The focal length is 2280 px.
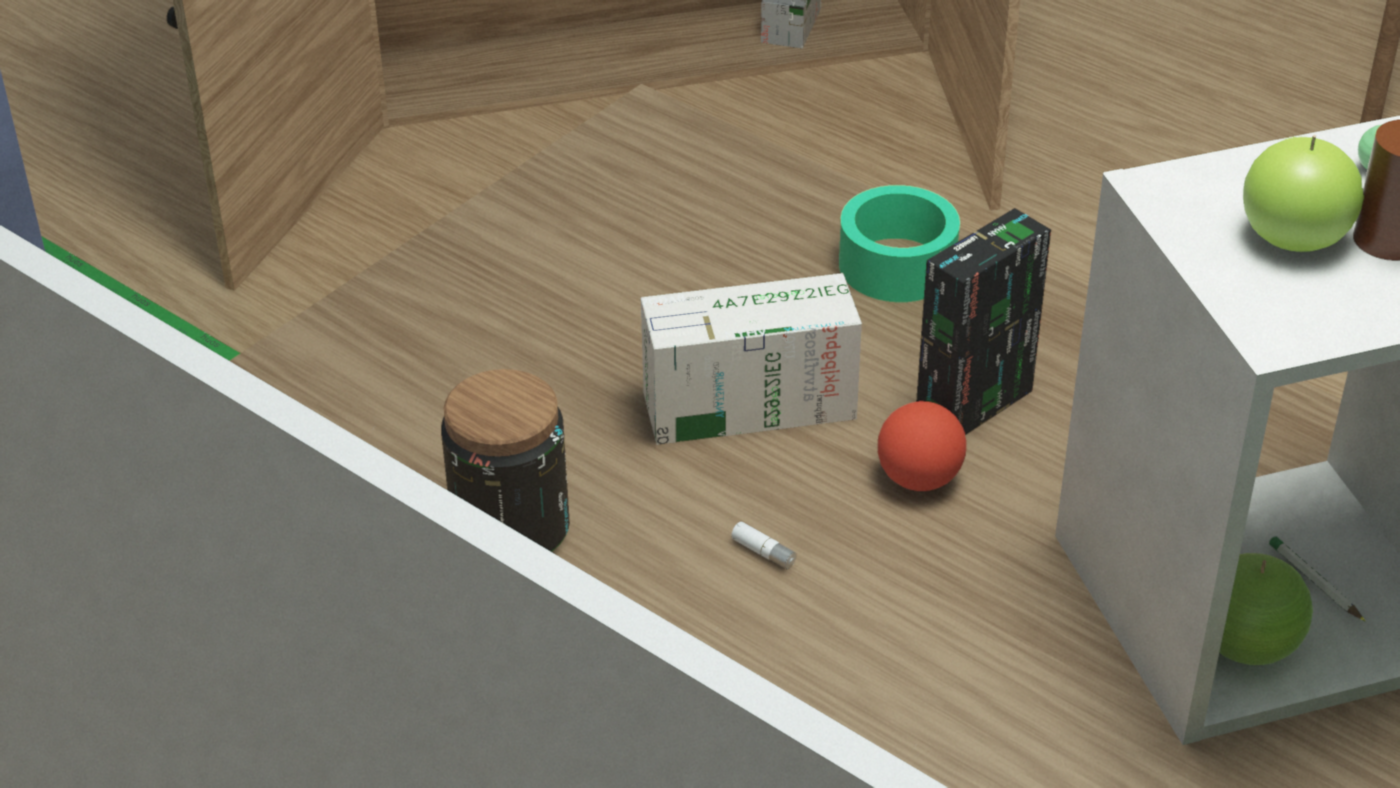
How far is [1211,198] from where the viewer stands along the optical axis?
1449 millimetres

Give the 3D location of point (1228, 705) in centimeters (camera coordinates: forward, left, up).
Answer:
(154.2, -35.7, -21.0)

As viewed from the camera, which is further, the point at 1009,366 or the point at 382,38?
the point at 382,38

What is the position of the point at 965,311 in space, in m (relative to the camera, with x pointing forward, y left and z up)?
(1.675, -0.195, 0.060)

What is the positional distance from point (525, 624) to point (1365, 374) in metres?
0.767

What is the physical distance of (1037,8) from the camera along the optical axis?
350.6 centimetres

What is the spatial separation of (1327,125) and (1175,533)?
1.942 metres

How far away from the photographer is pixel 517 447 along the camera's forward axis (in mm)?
1589

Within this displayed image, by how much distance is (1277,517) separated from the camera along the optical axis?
1.678 metres

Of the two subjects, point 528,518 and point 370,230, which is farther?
point 370,230

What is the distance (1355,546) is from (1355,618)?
0.239 ft

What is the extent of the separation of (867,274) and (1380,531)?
46.4 centimetres

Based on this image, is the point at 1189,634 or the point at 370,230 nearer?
the point at 1189,634

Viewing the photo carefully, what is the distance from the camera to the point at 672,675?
3.533 ft

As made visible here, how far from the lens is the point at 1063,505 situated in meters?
1.656

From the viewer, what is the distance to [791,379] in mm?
1743

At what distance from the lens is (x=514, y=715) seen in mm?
1200

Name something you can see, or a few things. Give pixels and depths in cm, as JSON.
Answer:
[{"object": "box", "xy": [983, 319], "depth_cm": 169.9}, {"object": "battery", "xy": [764, 545], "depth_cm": 166.1}]
